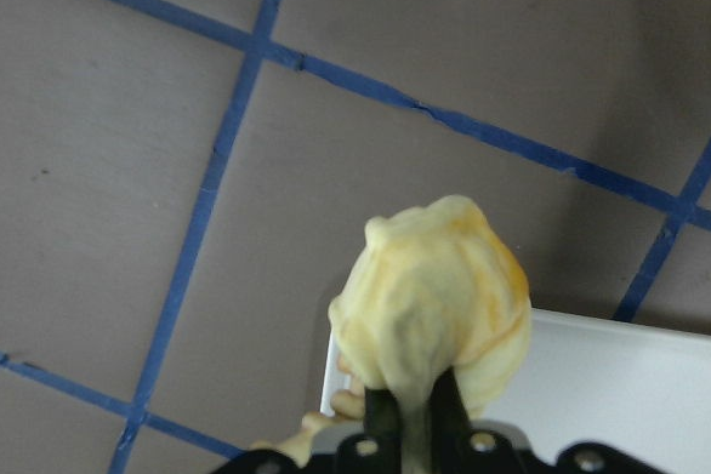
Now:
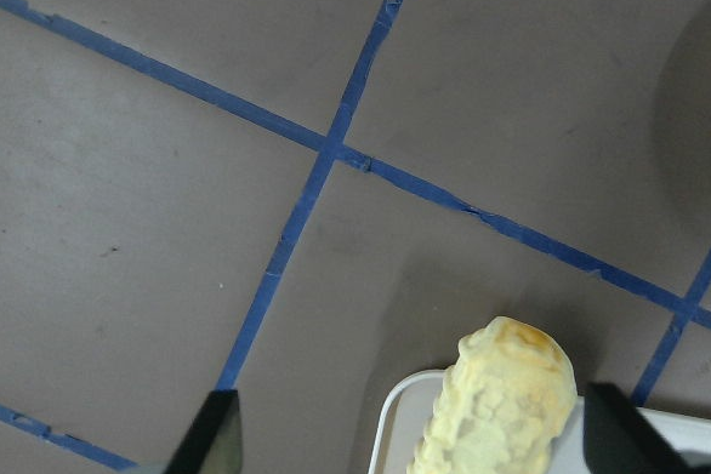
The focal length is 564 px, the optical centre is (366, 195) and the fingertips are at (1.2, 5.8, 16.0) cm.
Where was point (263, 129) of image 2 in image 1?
[183, 29]
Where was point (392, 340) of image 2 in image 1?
[343, 256]
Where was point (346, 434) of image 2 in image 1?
[299, 357]
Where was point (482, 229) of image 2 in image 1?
[434, 128]
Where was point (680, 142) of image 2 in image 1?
[670, 9]
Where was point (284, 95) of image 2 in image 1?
out of view
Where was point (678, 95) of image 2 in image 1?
out of view
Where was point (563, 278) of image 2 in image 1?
[532, 179]
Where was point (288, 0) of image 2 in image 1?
out of view
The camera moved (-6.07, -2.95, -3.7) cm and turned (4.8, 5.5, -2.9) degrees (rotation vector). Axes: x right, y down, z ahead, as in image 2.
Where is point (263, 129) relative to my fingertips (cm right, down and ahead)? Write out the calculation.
Match in image 1: (183, 29)
Lens distortion: small
With the camera's turn undone = (183, 29) rotated by (-4.8, -5.5, 2.9) degrees = (134, 64)
Disparity in x = 134 − 263 = -129 px
Pixels from centre = 134 − 366 = -232 px
Depth = (focal length × move right − pixels from centre × move ahead) / disparity = (564 × (-6.07) − (-232) × (-3.7)) / (-129) = (-3423.48 − 858.4) / (-129) = -4281.88 / (-129) = 33.2 cm
Right of the camera = (x − centre x) × depth / focal length = (263 − 366) × 33.2 / 564 = -6.1 cm
Down from the camera = (y − centre y) × depth / focal length = (129 − 195) × 33.2 / 564 = -3.9 cm
Offset = (right, down, depth) − fingertips = (-6.1, -3.9, 33.2) − (1.2, 5.8, 16.0) = (-7.3, -9.7, 17.2) cm
Between the fingers? no
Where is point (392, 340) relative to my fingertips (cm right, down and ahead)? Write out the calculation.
Match in image 1: (343, 256)
Lens distortion: small
With the camera's turn undone = (343, 256) rotated by (-4.8, -5.5, 2.9) degrees = (283, 302)
Disparity in x = 283 − 392 = -109 px
Pixels from centre = 283 − 366 = -83 px
Depth = (focal length × move right − pixels from centre × move ahead) / disparity = (564 × (-6.07) − (-83) × (-3.7)) / (-109) = (-3423.48 − 307.1) / (-109) = -3730.58 / (-109) = 34.2 cm
Right of the camera = (x − centre x) × depth / focal length = (392 − 366) × 34.2 / 564 = 1.6 cm
Down from the camera = (y − centre y) × depth / focal length = (340 − 195) × 34.2 / 564 = 8.8 cm
Offset = (right, down, depth) − fingertips = (1.6, 8.8, 34.2) − (1.2, 5.8, 16.0) = (0.4, 3.0, 18.2) cm
Between the fingers? no
